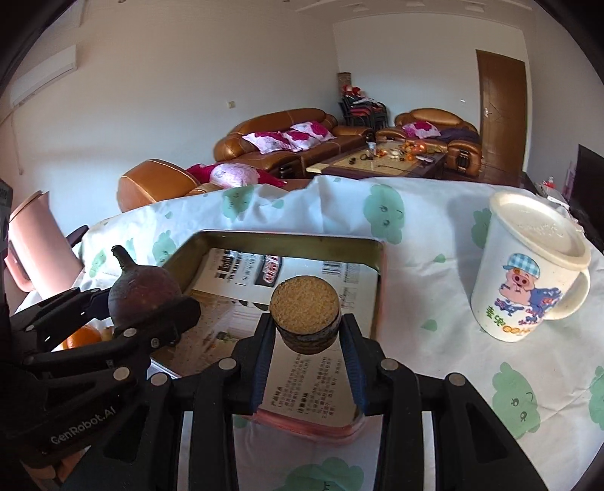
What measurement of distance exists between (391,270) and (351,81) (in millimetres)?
4675

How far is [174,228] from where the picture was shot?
275 mm

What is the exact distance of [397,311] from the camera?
179 millimetres

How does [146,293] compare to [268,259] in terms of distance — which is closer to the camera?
[146,293]

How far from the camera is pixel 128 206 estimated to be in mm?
1264

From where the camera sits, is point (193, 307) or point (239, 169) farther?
point (239, 169)

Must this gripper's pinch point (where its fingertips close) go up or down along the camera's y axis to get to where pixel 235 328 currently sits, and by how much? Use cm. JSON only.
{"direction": "down", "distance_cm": 2.2}

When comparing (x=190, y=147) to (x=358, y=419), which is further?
(x=190, y=147)

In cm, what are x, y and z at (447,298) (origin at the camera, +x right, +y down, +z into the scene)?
(12.8, 3.4, 17.7)

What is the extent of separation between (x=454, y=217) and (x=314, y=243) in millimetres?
151

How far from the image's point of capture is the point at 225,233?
0.233 metres

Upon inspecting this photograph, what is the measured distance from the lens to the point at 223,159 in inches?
89.40

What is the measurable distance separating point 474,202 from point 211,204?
318 millimetres

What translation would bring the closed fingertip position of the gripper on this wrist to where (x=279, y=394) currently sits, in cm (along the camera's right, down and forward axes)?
(-1.8, 5.5, 0.9)

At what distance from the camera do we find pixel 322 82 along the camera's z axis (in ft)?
10.281

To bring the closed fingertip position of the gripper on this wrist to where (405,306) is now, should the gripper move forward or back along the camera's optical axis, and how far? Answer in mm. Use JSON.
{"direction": "forward", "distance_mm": 51}

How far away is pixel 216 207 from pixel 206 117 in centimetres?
260.2

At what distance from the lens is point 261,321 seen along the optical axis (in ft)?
0.336

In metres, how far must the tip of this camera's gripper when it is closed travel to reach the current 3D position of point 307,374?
0.048

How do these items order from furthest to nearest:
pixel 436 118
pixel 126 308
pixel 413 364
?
pixel 436 118, pixel 413 364, pixel 126 308

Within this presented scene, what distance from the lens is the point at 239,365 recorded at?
0.075 meters

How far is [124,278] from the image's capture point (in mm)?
102

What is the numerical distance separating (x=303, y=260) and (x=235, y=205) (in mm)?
110

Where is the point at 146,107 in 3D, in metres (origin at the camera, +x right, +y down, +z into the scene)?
(-1.587, -1.533, 1.535)

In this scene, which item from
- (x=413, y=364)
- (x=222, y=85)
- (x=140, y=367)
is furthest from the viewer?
(x=222, y=85)

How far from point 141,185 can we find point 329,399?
4.413 feet

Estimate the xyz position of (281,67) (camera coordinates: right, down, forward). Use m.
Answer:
(-0.332, -2.791, 2.497)
